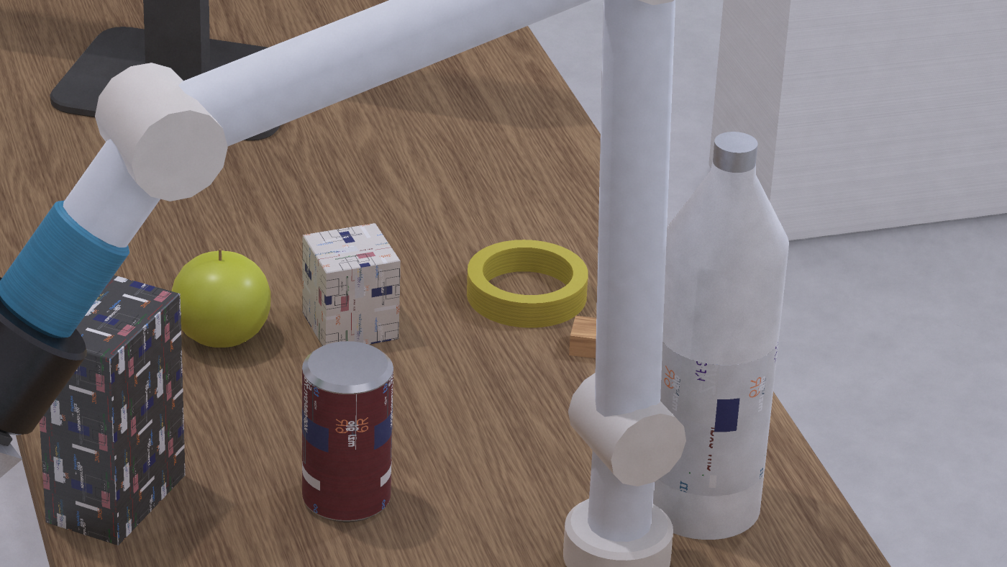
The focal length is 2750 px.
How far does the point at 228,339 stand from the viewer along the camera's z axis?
219.3cm

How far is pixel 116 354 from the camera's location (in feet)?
6.287

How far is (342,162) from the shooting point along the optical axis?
248.9 centimetres

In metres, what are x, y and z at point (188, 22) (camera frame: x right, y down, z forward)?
(-0.290, -0.240, 2.528)

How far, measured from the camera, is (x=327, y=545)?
200.7cm

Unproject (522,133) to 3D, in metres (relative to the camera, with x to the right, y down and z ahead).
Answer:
(0.018, -0.139, 2.548)

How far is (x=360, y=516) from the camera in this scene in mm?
2025

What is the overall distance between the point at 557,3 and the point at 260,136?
853 mm

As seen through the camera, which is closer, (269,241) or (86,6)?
(269,241)

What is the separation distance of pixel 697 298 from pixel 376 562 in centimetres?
30.5

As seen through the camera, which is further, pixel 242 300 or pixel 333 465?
pixel 242 300

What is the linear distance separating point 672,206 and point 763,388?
2011mm

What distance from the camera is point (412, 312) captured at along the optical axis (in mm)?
2278

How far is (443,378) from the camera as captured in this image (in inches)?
86.52

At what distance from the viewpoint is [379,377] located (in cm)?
197.7

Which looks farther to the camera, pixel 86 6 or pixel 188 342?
pixel 86 6

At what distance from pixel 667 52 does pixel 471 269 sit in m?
0.564
